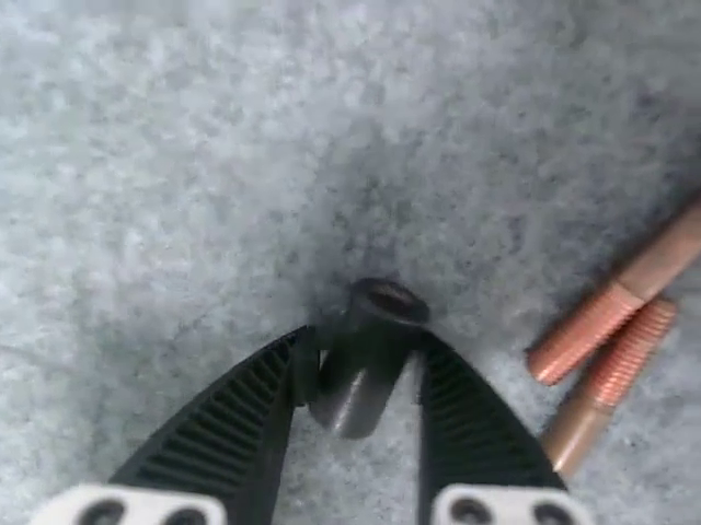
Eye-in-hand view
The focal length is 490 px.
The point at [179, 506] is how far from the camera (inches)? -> approx. 2.7 inches
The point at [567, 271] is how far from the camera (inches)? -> approx. 4.5 inches
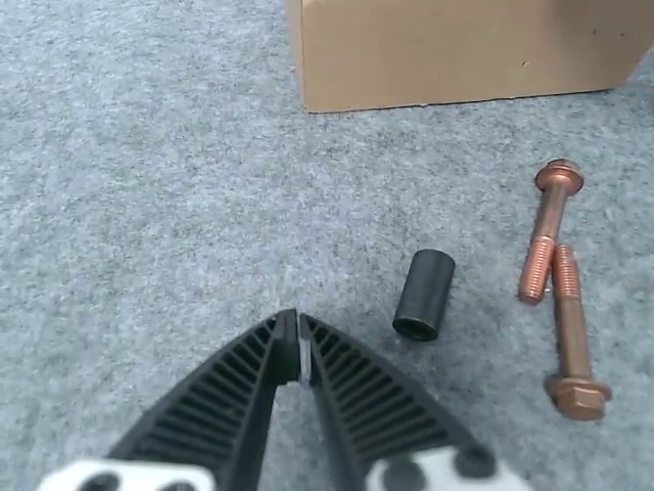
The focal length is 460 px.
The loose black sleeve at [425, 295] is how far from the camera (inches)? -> approx. 7.1 inches
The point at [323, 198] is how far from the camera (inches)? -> approx. 8.9 inches
